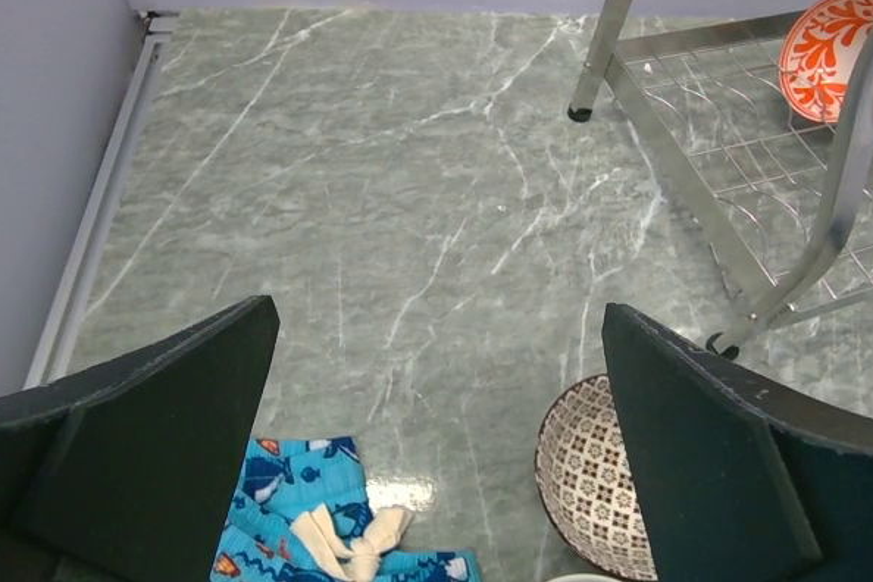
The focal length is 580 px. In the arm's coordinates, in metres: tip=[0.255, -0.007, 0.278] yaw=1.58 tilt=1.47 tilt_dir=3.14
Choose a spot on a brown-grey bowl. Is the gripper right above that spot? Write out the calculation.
Brown-grey bowl: pixel (588, 476)
Going straight down, the gripper lands at: (424, 502)
Gap right in the picture ≈ 0.107 m
Gap up in the picture ≈ 0.016 m
Picture right, in the arm's axes = (cos(yaw), sin(yaw)) = (cos(1.58), sin(1.58)) = (-0.009, 1.000)
Picture up, in the arm's axes = (-sin(yaw), cos(yaw)) = (-1.000, -0.009)
Move = gap right × picture right + gap up × picture up = 0.107 × (-0.009, 1.000) + 0.016 × (-1.000, -0.009) = (-0.017, 0.107) m
New position = tip + move = (0.255, -0.007) + (-0.017, 0.107) = (0.238, 0.100) m
Length of the move = √((-0.017)² + 0.107²) = 0.108 m
Lined up (within 0.02 m)? 0.108 ≥ 0.02, so no
